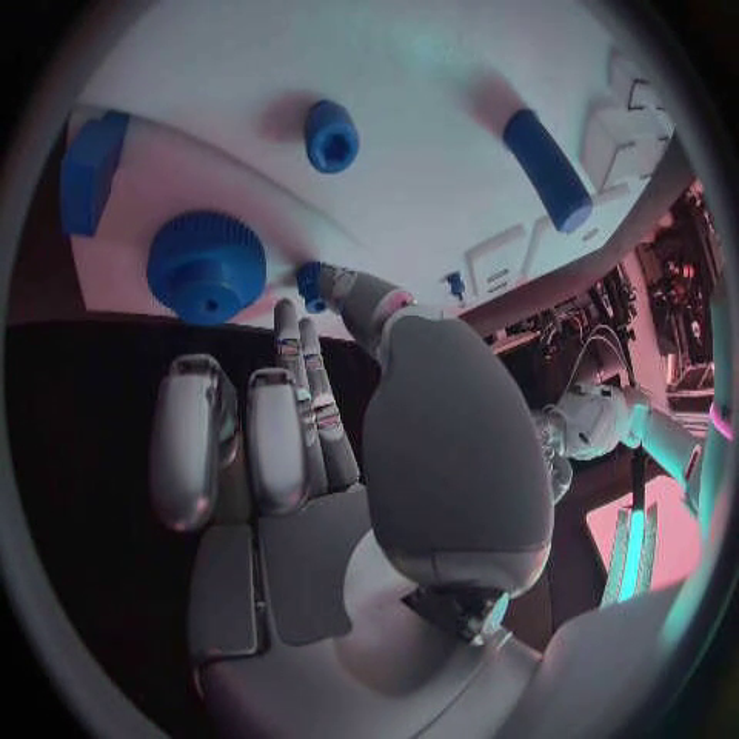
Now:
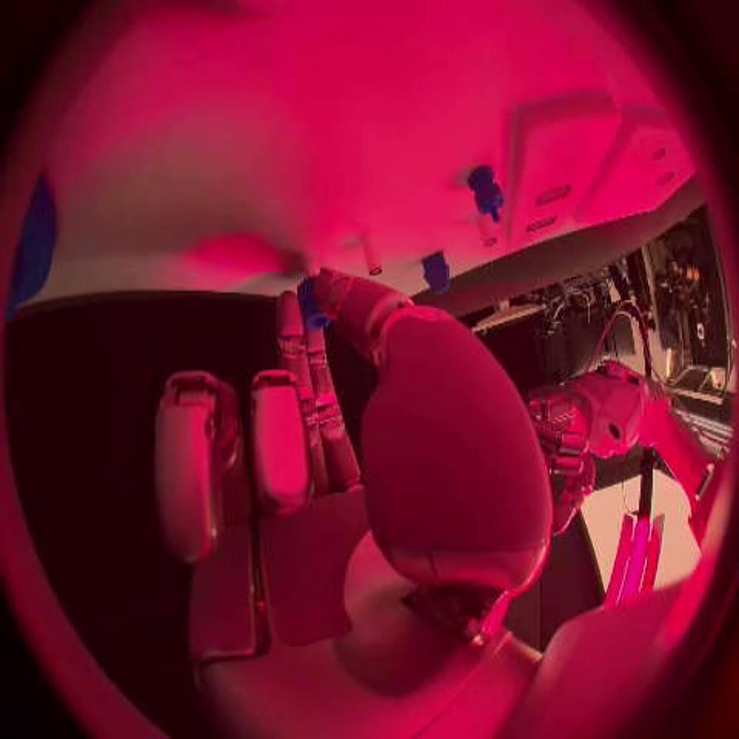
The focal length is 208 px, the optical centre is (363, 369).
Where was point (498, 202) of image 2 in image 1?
[462, 290]
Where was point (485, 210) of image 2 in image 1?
[454, 293]
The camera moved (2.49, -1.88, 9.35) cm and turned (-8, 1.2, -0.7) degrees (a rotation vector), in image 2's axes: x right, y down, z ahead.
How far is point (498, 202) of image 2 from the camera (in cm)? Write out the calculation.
In image 1: (462, 290)
Lens distortion: too large to triangulate
Depth by eye ≈ 7.4 cm
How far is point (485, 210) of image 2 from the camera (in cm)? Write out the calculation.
In image 1: (454, 293)
Lens distortion: too large to triangulate
Depth by eye ≈ 7.8 cm
